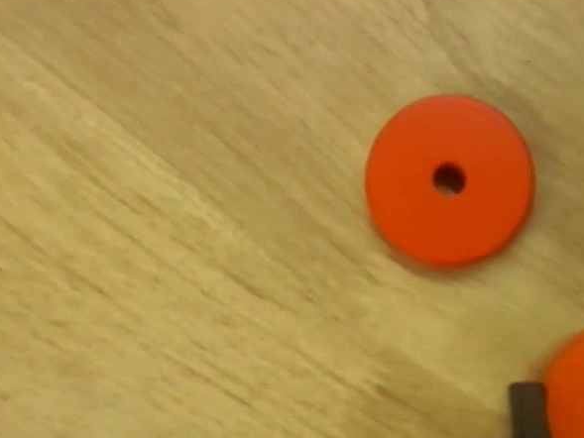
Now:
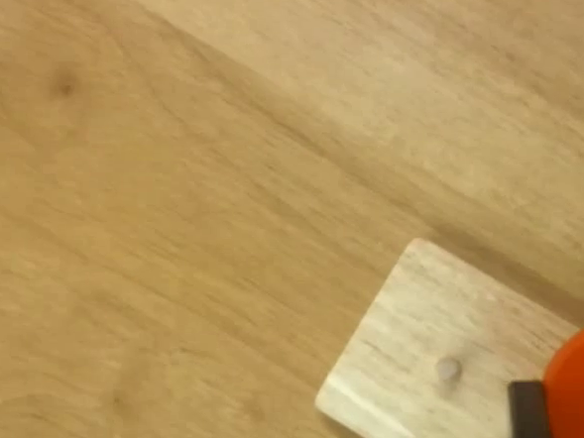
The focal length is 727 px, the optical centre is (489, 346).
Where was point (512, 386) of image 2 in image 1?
moved
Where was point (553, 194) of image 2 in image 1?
out of view
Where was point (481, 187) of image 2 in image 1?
out of view
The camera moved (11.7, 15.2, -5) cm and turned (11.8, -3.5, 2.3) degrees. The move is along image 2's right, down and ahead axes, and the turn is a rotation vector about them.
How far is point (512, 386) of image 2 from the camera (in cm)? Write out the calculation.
Same point in image 1: it moved, so can't triangulate
Depth: about 16.2 cm
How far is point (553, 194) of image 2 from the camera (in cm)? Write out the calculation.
Same point in image 1: out of view, so can't triangulate
Depth: about 20.7 cm
